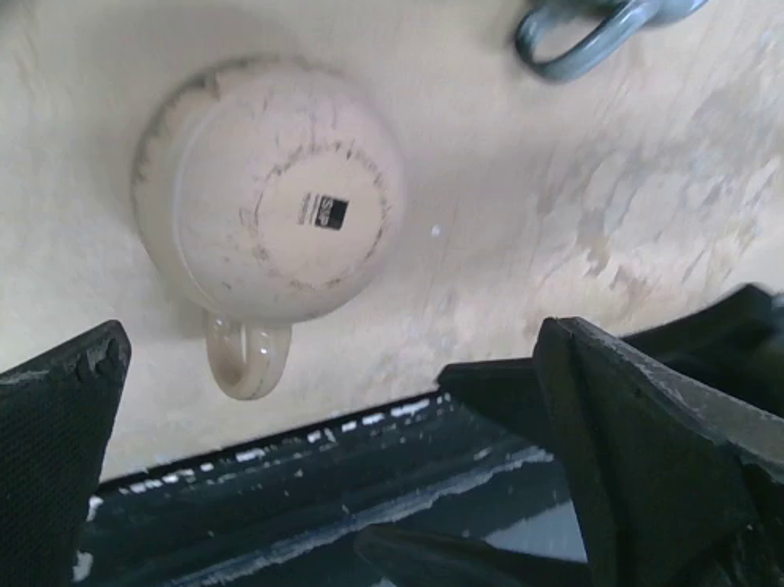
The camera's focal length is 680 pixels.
Prompt: I need to center on the handle seen at (247,350). Shift left or right?
Response: Left.

Prompt: How far must the end effector move forward until its tips are level with the cream mug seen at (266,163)? Give it in centimetres.
Response: Roughly 7.5 cm.

Prompt: Left or right: where is the cream mug relative to the jaws?
Response: Left.

